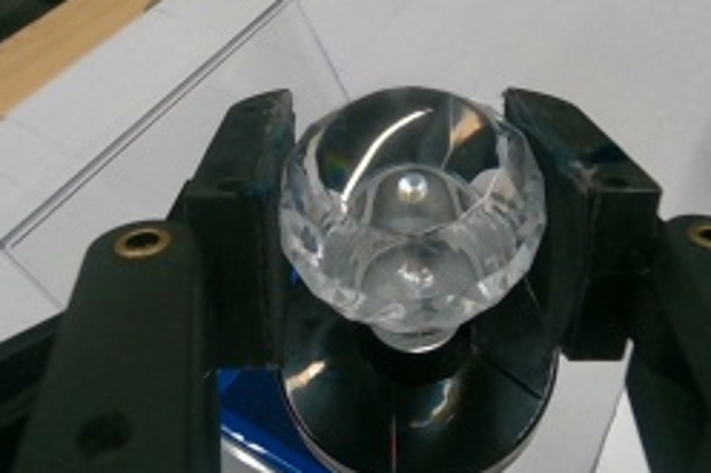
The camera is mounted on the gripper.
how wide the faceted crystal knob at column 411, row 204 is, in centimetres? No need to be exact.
Looks like 4 centimetres.
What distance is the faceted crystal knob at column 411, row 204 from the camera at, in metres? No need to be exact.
Looks like 0.09 metres.
